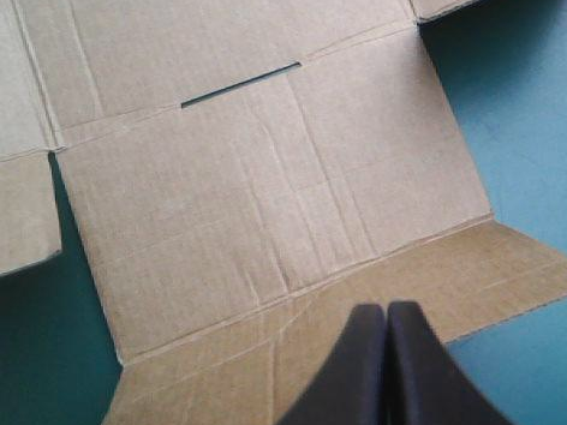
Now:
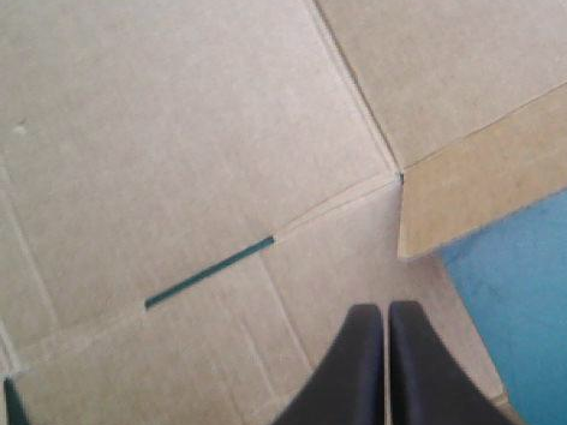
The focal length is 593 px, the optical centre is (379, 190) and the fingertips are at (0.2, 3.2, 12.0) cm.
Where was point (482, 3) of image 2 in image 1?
out of view
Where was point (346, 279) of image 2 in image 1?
[361, 103]
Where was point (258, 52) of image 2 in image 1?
out of view
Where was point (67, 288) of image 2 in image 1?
[113, 84]
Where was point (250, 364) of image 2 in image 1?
[270, 161]
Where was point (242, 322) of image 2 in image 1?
[266, 127]
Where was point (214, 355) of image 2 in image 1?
[238, 151]
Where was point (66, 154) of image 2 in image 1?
out of view
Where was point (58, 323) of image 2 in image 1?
[102, 111]
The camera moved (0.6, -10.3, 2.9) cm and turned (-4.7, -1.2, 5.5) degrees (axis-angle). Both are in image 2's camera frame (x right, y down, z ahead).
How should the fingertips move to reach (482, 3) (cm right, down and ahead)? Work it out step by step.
Match in image 1: out of view, so can't triangulate
Depth by eye ≈ 26.9 cm
Right of the camera = (x − centre x) × depth / focal length = (482 − 379) × 26.9 / 593 = 4.7 cm
Down from the camera = (y − centre y) × depth / focal length = (3 − 190) × 26.9 / 593 = -8.5 cm
Offset = (right, down, depth) − fingertips = (4.7, -8.5, 26.9) − (0.2, 3.2, 12.0) = (4.5, -11.7, 14.9) cm
Between the fingers? no
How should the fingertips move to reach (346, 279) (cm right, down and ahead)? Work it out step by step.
Match in image 1: (361, 103)
Lens distortion: small
Without the rotation = (361, 103) rotated by (4.7, 1.2, -5.5) degrees = (362, 54)
Disparity in y = 54 − 279 = -225 px
Pixels from centre = 54 − 190 = -136 px
Depth = (focal length × move down − pixels from centre × move ahead) / disparity = (593 × (-10.3) − (-136) × 2.9) / (-225) = (-6107.9 − (-394.4)) / (-225) = -5713.5 / (-225) = 25.4 cm
Right of the camera = (x − centre x) × depth / focal length = (346 − 379) × 25.4 / 593 = -1.4 cm
Down from the camera = (y − centre y) × depth / focal length = (279 − 190) × 25.4 / 593 = 3.8 cm
Offset = (right, down, depth) − fingertips = (-1.4, 3.8, 25.4) − (0.2, 3.2, 12.0) = (-1.6, 0.6, 13.4) cm
Between the fingers? no
